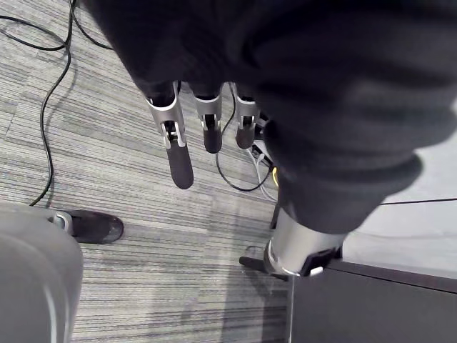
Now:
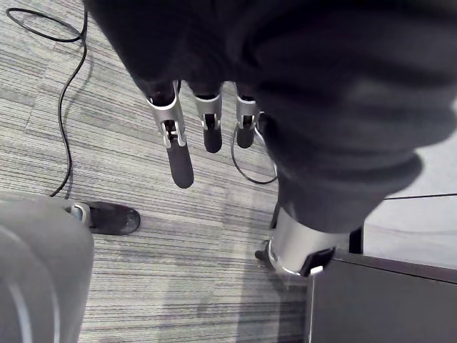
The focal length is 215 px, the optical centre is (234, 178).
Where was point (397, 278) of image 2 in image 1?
[367, 281]
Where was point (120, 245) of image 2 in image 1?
[102, 254]
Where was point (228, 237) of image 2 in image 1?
[212, 244]
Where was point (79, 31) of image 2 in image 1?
[63, 40]
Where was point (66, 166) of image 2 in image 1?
[47, 174]
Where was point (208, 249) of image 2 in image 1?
[193, 256]
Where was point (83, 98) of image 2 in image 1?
[66, 106]
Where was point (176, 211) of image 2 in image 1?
[160, 218]
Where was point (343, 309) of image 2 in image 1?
[320, 312]
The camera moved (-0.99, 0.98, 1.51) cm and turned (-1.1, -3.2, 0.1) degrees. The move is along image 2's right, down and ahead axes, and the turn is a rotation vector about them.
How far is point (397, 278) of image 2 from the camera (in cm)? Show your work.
In image 1: (367, 281)
Lens distortion: small
Corrected for the turn = (367, 281) rotated by (1.1, 3.2, -0.1) degrees = (383, 279)
Disparity in x = 383 - 397 = -14 px
Pixels from centre = 383 - 234 = 149 px
Depth = (focal length * move right - pixels from centre * move ahead) / disparity = (215 * (-0.99) - 149 * 1.51) / (-14) = (-212.85 - 224.99) / (-14) = -437.84 / (-14) = 31.3 cm
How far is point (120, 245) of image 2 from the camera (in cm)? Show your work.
In image 1: (102, 254)
Lens distortion: small
Corrected for the turn = (102, 254) rotated by (1.1, 3.2, -0.1) degrees = (119, 247)
Disparity in y = 247 - 245 = 2 px, too small to triangulate
Estimated depth ≈ 49.9 cm
